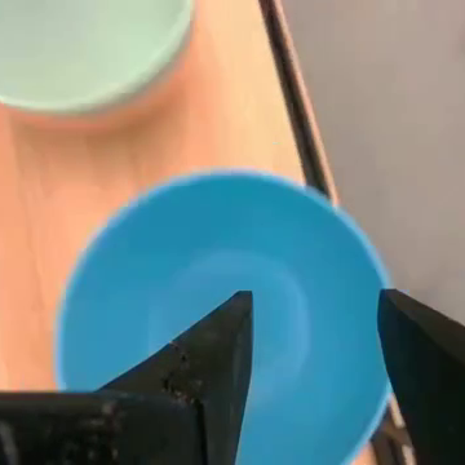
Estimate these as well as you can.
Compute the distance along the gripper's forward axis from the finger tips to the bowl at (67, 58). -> Approx. 7.2 inches.
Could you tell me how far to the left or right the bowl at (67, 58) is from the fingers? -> That's 5.5 inches left.
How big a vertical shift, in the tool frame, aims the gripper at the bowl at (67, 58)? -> The bowl at (67, 58) is 2.7 inches up.
